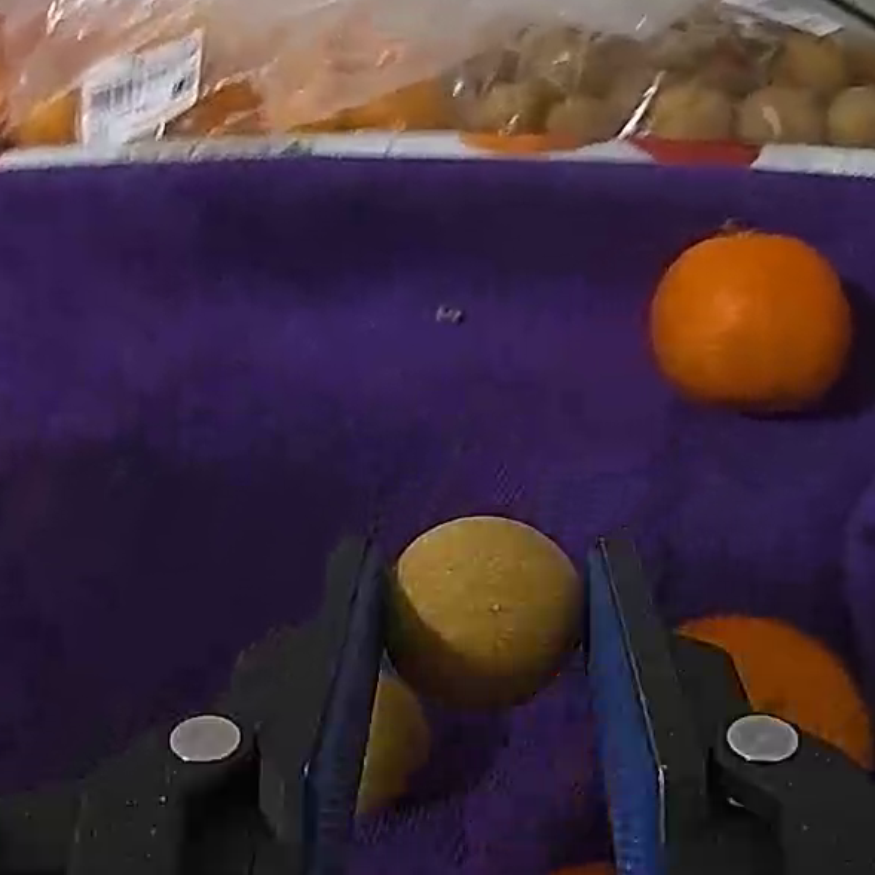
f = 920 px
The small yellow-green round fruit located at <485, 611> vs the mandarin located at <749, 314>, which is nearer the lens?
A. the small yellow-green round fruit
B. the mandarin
A
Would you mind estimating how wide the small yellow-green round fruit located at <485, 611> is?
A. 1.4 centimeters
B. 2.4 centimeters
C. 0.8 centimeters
B
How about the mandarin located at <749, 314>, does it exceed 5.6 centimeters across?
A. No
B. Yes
A
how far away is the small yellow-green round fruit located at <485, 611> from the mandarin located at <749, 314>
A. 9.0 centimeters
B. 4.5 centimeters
A
